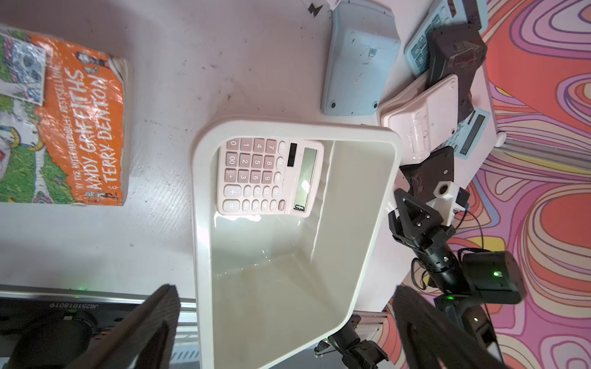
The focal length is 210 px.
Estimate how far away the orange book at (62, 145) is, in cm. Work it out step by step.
Physical size ≈ 12.5 cm
Opposite edges: (61, 203), (65, 41)
Size in the image = √((65 - 61)² + (203 - 41)²) = 162 px
Distance from the camera = focal length · physical size / size in the image = 210 · 12.5 / 162 = 16.2 cm
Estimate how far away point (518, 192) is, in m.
0.68
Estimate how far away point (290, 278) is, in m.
0.38
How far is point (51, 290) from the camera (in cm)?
24.5
